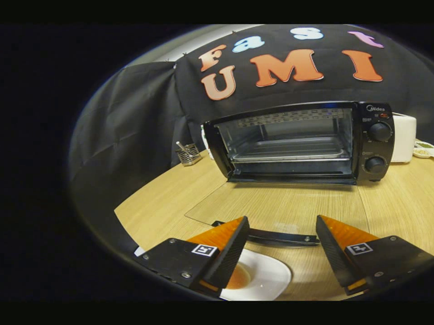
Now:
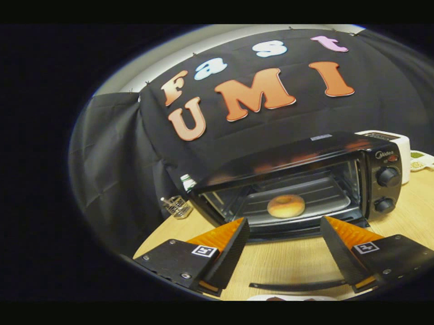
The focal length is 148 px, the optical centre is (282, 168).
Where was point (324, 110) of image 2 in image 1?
[349, 89]
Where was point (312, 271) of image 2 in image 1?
[289, 214]
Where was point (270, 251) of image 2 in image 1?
[258, 191]
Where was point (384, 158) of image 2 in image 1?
[375, 112]
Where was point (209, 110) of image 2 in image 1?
[241, 76]
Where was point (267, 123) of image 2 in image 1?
[293, 92]
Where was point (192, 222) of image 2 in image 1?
[198, 168]
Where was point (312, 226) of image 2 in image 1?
[303, 172]
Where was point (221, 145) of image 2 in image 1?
[245, 107]
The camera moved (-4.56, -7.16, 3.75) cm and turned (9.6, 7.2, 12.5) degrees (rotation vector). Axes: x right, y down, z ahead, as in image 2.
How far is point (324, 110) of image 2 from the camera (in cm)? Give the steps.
Match in image 1: (349, 89)
Lens distortion: too large to triangulate
Estimated depth: about 66.3 cm
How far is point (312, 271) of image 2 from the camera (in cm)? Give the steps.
Match in image 1: (289, 214)
Lens distortion: too large to triangulate
Estimated depth: about 18.6 cm
